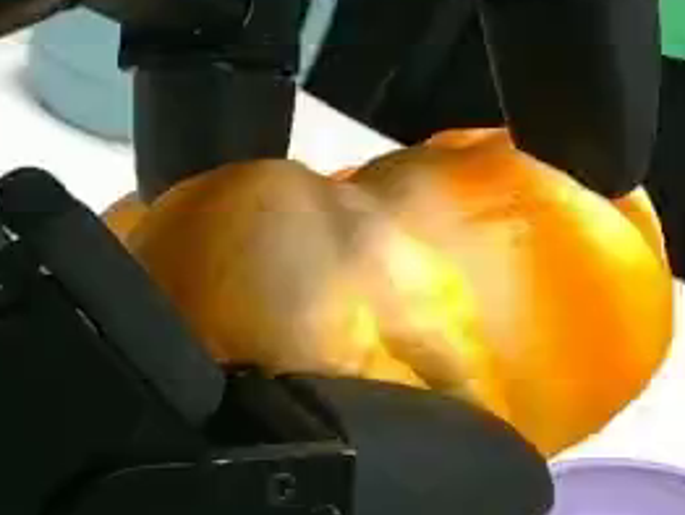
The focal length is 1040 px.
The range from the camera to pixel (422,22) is 54.2 cm.
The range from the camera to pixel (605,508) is 28.5 cm.
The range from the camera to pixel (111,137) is 39.0 cm.
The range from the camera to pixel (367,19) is 54.3 cm.
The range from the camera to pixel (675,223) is 50.8 cm.
